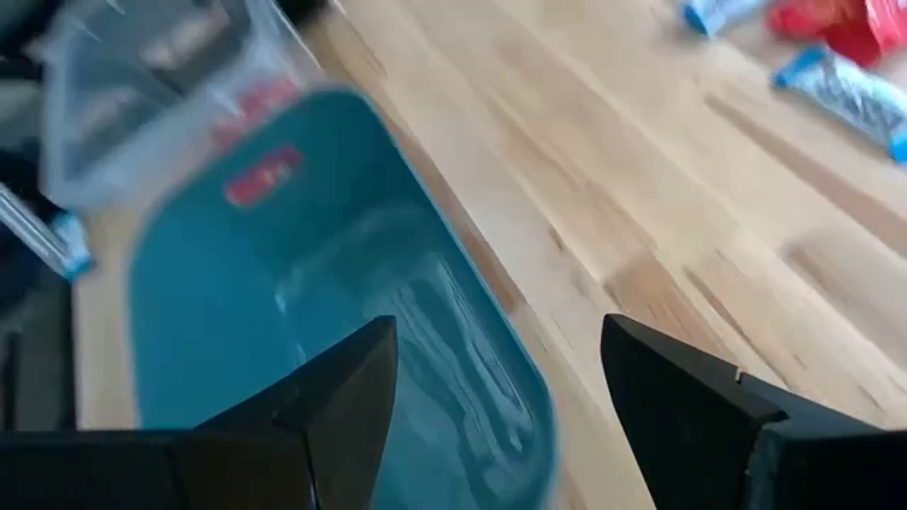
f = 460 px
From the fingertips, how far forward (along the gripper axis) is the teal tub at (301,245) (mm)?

255mm

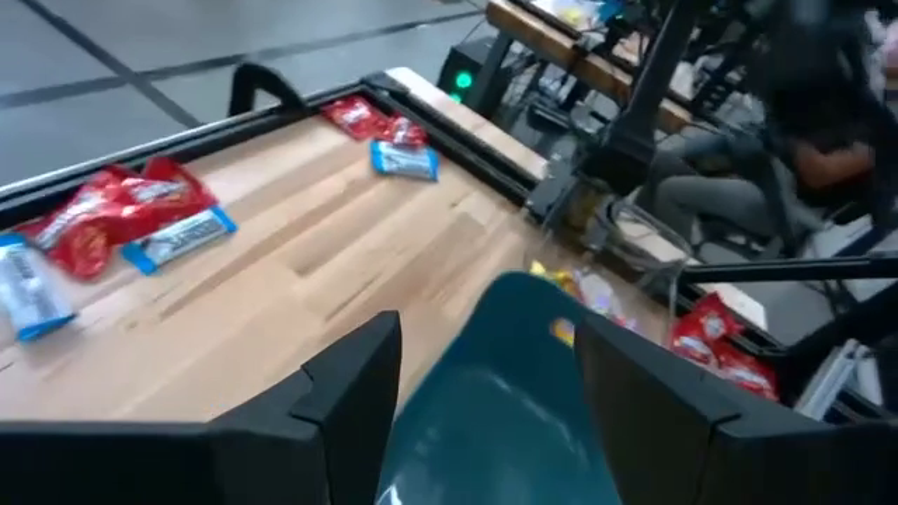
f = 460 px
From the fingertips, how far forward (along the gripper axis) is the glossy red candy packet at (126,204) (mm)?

280mm

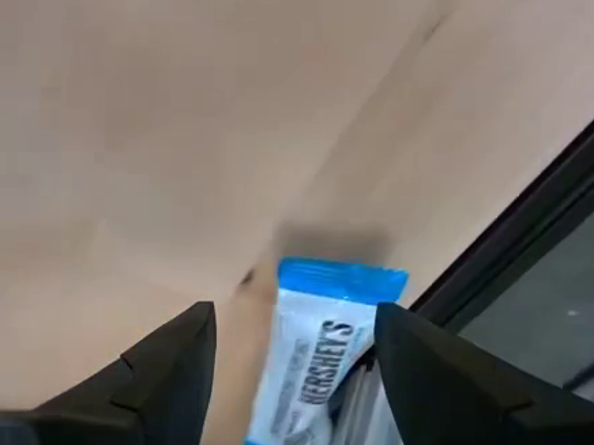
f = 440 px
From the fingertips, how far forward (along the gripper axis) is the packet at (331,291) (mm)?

18mm

